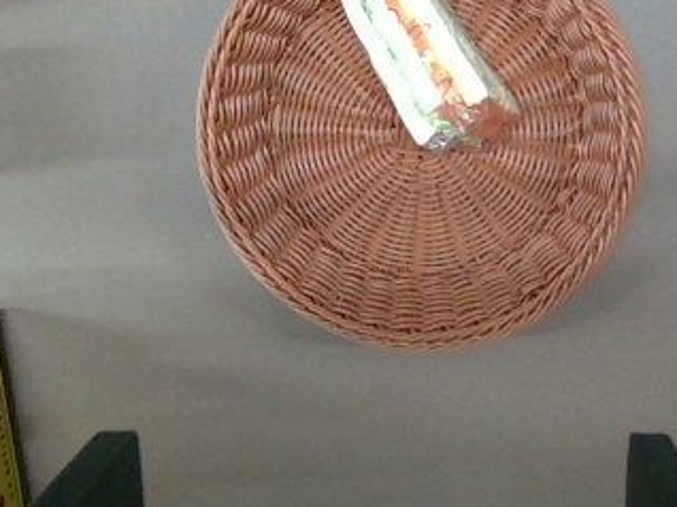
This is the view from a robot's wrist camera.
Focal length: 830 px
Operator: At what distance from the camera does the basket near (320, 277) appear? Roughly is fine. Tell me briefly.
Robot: The camera is 59 centimeters from the basket near (320, 277).
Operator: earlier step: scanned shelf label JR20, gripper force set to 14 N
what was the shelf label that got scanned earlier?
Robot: the shelf label scanned earlier was JR20.
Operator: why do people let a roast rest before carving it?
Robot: resting lets the juices settle back into the meat, so less runs out when you cut it.
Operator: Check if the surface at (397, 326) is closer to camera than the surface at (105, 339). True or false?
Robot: true
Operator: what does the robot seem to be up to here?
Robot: it looks like a pick-and-place task, either putting a wrapped item into a container or taking it out.
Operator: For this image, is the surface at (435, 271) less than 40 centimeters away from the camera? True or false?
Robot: false
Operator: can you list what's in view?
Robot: there's a round brown wicker basket, a clear-wrapped item that looks like a sandwich, a bit of something yellow and black at the left edge, and two dark gripper fingers.
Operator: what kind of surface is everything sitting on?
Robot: it's a plain, smooth grey surface.
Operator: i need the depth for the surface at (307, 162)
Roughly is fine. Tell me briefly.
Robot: The depth is 59 centimeters.
